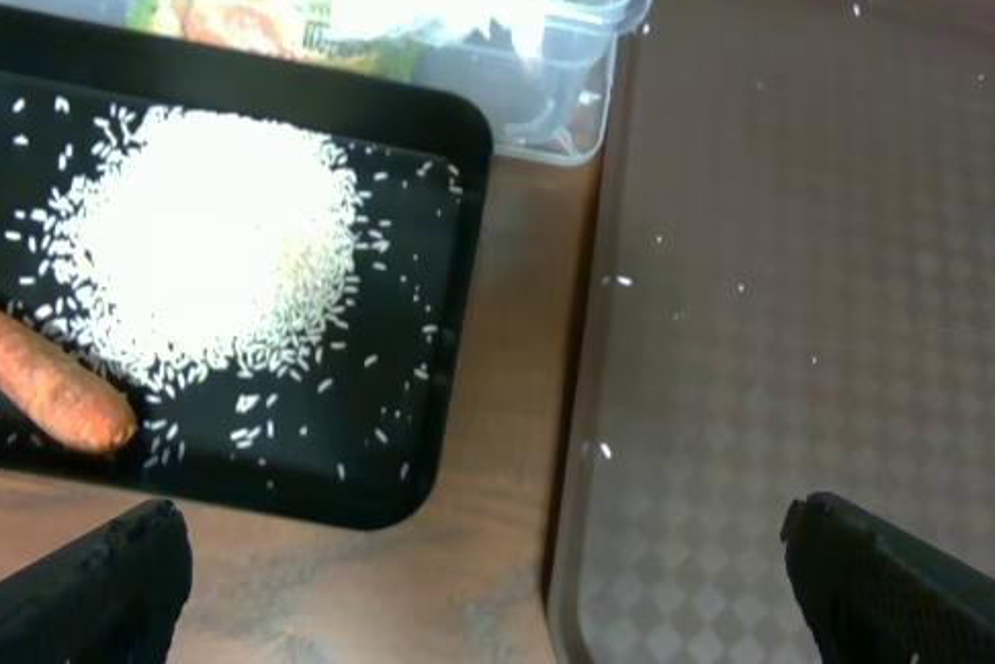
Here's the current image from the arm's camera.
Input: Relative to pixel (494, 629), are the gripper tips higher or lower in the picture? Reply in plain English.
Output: In the picture, the gripper tips appear higher than pixel (494, 629).
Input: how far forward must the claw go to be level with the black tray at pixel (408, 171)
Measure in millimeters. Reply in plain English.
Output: Moving straight along its axis, the tool tip reaches the level of the black tray at pixel (408, 171) after 247 mm.
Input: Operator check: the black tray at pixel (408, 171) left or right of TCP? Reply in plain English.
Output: With the gripper as reference, the black tray at pixel (408, 171) sits to the left.
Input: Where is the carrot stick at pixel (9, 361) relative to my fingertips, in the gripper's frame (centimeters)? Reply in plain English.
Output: The fingertips will meet the carrot stick at pixel (9, 361) after a gripper-frame move of 18.4 cm left, 6.3 cm down and 14.7 cm forward.
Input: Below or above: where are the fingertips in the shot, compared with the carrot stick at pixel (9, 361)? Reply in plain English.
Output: In the shot, the fingertips are below the carrot stick at pixel (9, 361).
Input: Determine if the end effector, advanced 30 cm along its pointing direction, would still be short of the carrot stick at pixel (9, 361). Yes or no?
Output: No.
